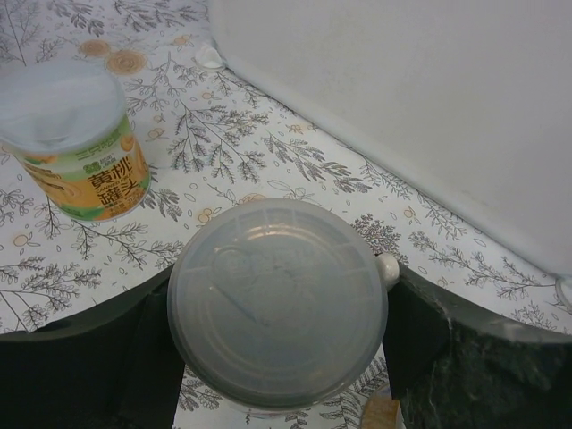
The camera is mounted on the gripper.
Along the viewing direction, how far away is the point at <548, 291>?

The point at <548, 291> sits about 0.277 m away.

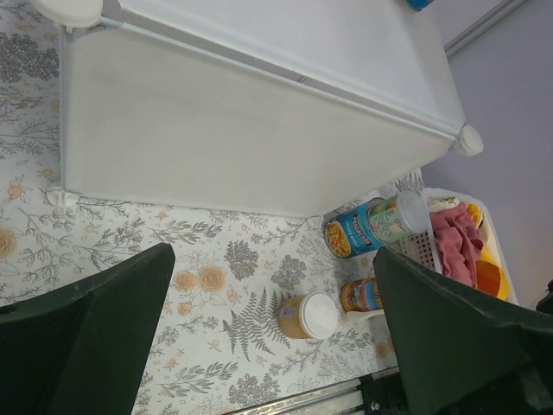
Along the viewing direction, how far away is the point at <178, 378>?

The point at <178, 378> sits about 0.430 m away.

